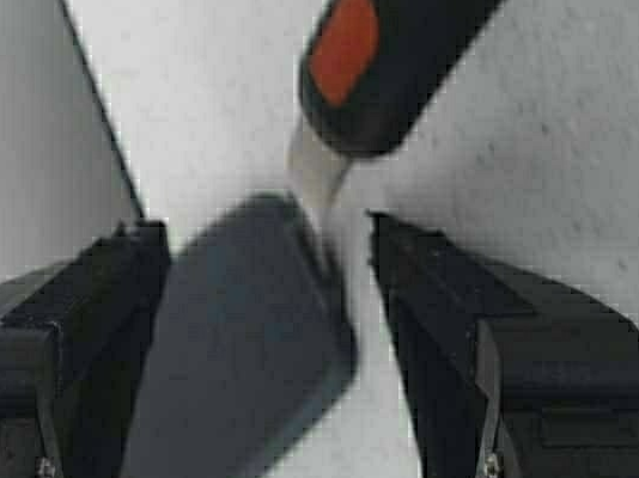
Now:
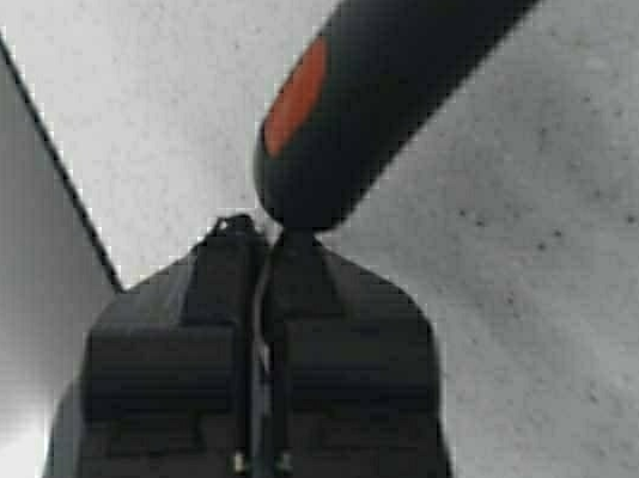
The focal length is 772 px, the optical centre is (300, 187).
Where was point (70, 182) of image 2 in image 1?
[112, 132]
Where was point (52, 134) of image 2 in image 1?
[101, 89]
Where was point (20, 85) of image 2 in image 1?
[79, 48]
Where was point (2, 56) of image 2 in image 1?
[67, 22]
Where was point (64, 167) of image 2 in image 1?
[108, 119]
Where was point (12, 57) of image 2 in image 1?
[75, 23]
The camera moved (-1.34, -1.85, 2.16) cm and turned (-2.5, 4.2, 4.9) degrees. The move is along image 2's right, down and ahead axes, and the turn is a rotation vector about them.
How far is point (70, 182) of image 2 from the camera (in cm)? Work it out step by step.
Match in image 1: (112, 132)
Lens distortion: small
Without the rotation = (112, 132) rotated by (2.5, -4.2, -4.9) degrees = (44, 116)
Disparity in y = 116 - 182 = -66 px
Pixels from centre = 116 - 187 = -71 px
Depth = (focal length * move down - pixels from centre * move ahead) / disparity = (772 * (-1.85) - (-71) * 2.16) / (-66) = (-1428.2 - (-153.36)) / (-66) = -1274.84 / (-66) = 19.3 cm
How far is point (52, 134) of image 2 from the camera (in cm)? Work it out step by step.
Match in image 1: (101, 89)
Lens distortion: small
Without the rotation = (101, 89) rotated by (2.5, -4.2, -4.9) degrees = (29, 72)
Disparity in y = 72 - 134 = -62 px
Pixels from centre = 72 - 187 = -115 px
Depth = (focal length * move down - pixels from centre * move ahead) / disparity = (772 * (-1.85) - (-115) * 2.16) / (-62) = (-1428.2 - (-248.4)) / (-62) = -1179.8 / (-62) = 19.0 cm
